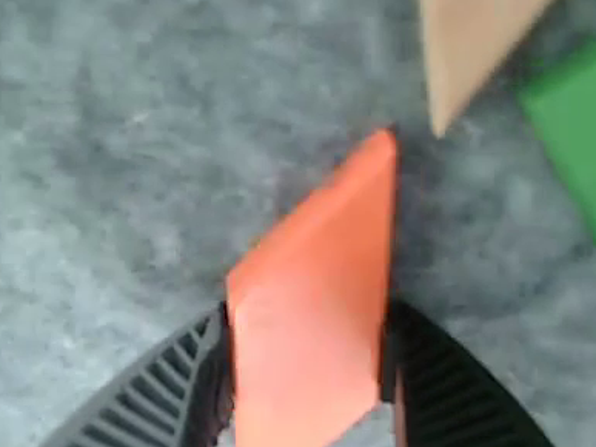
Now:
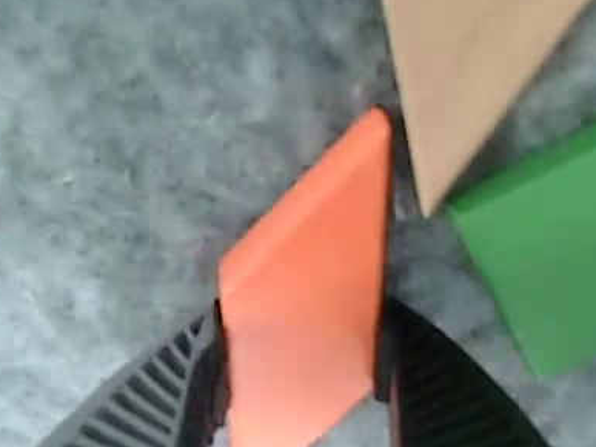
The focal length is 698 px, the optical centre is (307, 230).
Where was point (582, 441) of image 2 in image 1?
out of view
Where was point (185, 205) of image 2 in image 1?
[259, 137]
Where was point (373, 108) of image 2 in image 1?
moved
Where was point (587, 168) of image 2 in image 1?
out of view
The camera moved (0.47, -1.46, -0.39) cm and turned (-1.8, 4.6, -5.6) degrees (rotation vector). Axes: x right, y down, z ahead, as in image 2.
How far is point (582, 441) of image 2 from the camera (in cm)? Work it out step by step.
Same point in image 1: out of view, so can't triangulate
Depth by eye ≈ 13.5 cm
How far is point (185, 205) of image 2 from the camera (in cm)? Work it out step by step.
Same point in image 1: (259, 137)
Lens distortion: small
Without the rotation = (259, 137) rotated by (1.8, -4.6, 5.6) degrees = (213, 107)
Parallax in y = 107 - 205 = -98 px
Pixels from centre = 107 - 230 = -123 px
Depth = (focal length × move down - pixels from centre × move ahead) / parallax = (698 × (-1.46) - (-123) × (-0.39)) / (-98) = (-1019.08 - 47.97) / (-98) = -1067.05 / (-98) = 10.9 cm
